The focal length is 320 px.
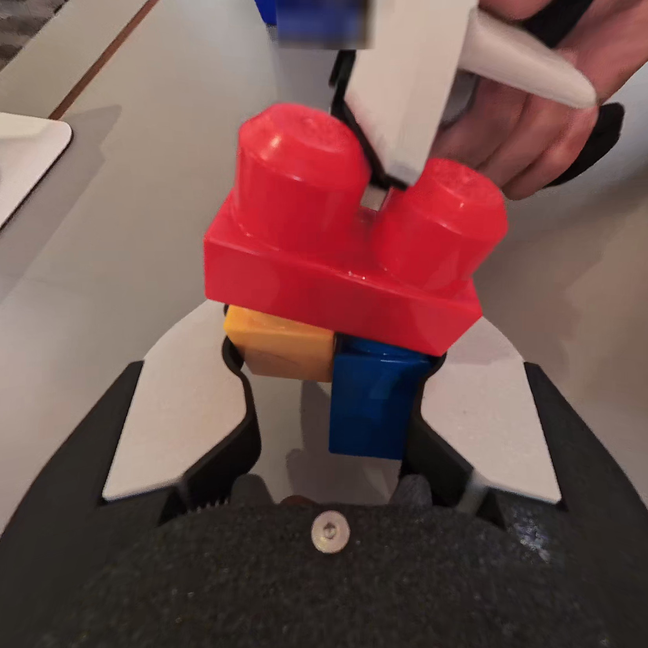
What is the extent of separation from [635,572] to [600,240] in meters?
0.200

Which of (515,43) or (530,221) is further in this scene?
(530,221)

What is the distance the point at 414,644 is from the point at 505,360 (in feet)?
0.219

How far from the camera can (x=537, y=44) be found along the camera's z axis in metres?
0.072

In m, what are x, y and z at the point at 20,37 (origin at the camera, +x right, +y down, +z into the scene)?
(-2.099, -1.992, 2.193)

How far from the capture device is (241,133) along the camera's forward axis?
0.187 ft

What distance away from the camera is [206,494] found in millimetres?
68

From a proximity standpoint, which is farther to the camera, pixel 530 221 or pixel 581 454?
pixel 530 221

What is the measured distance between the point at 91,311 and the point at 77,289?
0.095 ft

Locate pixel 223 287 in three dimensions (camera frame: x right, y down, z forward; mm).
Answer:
(-23, -9, 73)

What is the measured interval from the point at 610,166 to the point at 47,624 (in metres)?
0.305

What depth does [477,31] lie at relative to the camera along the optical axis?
0.191 ft

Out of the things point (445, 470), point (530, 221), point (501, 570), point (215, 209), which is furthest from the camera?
point (215, 209)

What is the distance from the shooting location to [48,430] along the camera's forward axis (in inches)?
8.82

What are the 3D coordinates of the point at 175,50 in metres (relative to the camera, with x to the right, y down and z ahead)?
(-0.169, -0.314, 0.355)

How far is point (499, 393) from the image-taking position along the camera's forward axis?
7.7 cm

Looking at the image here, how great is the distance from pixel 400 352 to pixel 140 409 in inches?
2.67

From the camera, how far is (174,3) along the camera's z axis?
1.290ft

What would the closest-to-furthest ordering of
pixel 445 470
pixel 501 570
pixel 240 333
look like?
1. pixel 501 570
2. pixel 445 470
3. pixel 240 333

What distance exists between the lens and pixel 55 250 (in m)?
0.284

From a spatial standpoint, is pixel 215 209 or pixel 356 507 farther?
pixel 215 209

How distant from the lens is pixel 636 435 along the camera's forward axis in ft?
0.489

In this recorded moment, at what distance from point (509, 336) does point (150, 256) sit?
10.43 inches
